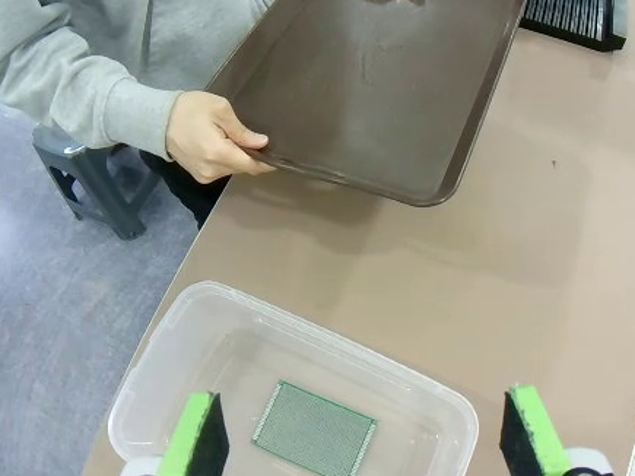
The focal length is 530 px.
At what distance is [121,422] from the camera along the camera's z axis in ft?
1.569

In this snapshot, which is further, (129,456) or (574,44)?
(574,44)

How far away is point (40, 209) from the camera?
1761mm

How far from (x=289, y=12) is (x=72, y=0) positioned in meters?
0.276

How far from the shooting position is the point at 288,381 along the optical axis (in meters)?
0.575

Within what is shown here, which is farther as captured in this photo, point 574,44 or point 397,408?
point 574,44

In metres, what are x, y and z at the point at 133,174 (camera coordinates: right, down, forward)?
(-0.611, -0.208, 1.670)

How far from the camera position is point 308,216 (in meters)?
0.667

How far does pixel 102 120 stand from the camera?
506 millimetres

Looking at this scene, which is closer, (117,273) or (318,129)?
(318,129)

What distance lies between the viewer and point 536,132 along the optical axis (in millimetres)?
696

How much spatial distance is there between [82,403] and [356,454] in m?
1.199

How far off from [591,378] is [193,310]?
17.82 inches

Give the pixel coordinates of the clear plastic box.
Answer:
[161,364]

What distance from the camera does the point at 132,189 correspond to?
1.650 m

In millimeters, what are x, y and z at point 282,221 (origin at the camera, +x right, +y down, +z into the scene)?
(-45, -21, 668)

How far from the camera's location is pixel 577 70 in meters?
0.744

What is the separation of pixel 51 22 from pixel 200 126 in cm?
23.4

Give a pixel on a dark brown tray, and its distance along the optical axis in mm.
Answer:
(364, 73), 576 mm
